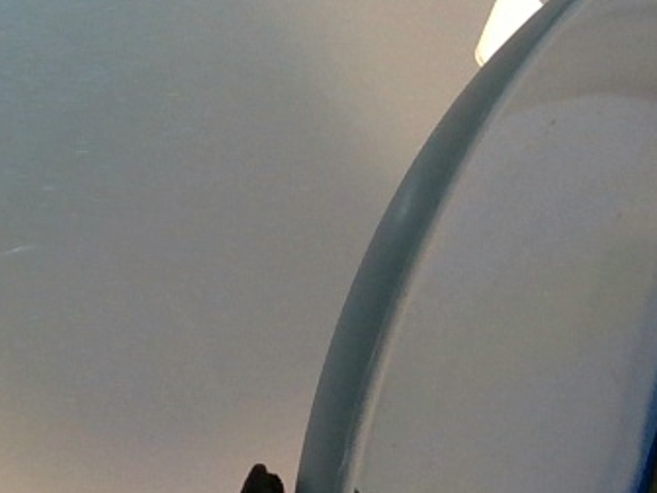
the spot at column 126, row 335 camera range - 27.3 centimetres
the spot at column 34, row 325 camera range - 25.5 centimetres
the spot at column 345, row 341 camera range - 8.9 centimetres
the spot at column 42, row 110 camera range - 27.1 centimetres
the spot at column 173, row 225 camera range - 29.2 centimetres
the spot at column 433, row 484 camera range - 12.0 centimetres
